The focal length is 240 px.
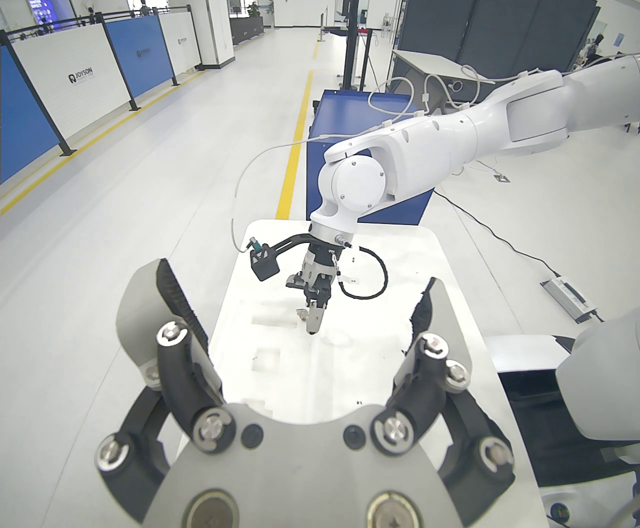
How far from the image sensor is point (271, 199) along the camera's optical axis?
1.889m

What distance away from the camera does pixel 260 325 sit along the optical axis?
0.508 meters

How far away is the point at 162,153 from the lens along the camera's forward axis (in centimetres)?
241.4

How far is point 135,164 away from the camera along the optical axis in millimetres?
2259

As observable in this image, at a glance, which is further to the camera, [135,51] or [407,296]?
[135,51]

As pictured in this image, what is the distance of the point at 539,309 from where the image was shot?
126.2cm

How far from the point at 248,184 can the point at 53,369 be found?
169.7 cm

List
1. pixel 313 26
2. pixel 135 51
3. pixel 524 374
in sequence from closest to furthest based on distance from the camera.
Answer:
pixel 524 374 → pixel 135 51 → pixel 313 26

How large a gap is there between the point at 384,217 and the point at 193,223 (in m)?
1.389

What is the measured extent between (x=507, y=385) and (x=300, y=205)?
1.569 m

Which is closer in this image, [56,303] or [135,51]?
[56,303]

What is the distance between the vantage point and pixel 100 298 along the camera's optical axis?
1.276m

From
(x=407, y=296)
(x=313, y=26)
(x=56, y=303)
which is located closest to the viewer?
(x=407, y=296)

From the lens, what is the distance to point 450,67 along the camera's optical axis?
203.3 centimetres

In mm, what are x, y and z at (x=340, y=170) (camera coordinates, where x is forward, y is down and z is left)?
(314, -129, -46)

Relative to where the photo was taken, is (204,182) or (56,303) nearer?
(56,303)

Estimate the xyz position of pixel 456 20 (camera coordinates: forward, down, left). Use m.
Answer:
(2.801, -3.227, -1.955)

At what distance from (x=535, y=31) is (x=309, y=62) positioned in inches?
169.43

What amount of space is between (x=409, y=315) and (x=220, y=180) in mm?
2007

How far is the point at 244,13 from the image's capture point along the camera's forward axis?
5603 millimetres

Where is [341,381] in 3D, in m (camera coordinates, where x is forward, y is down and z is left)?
(0.461, 0.219, -0.069)

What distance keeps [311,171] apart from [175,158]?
2.206 metres

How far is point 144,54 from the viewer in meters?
3.320
